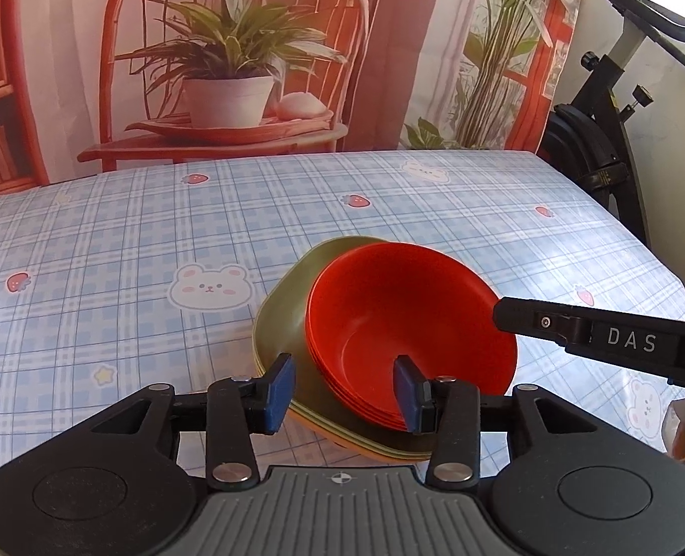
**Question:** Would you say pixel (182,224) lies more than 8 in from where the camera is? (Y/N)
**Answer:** Y

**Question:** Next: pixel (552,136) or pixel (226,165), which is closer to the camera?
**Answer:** pixel (226,165)

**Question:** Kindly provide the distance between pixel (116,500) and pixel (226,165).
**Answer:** 16.1 in

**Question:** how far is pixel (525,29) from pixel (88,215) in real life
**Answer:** 30.4 in

